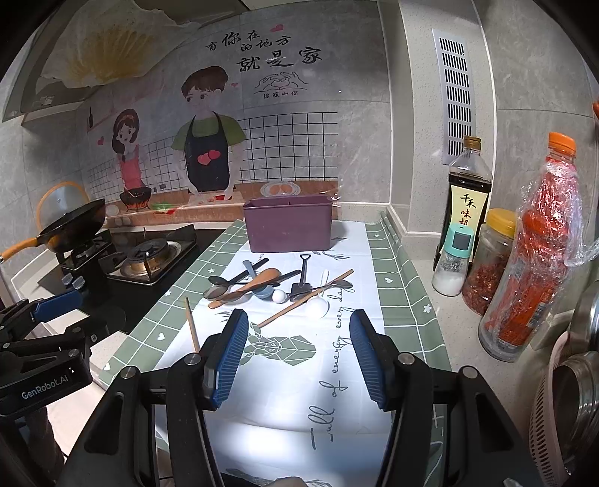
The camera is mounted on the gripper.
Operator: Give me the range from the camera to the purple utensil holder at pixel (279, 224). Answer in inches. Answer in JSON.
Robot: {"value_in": 18.7}
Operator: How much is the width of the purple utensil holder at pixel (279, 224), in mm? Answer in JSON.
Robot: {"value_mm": 180}
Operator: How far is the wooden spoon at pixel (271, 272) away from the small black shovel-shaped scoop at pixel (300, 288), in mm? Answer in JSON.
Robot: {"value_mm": 70}
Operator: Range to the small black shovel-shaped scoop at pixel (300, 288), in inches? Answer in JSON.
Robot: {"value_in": 15.3}
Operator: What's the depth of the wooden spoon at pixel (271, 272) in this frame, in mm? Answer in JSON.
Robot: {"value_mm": 427}
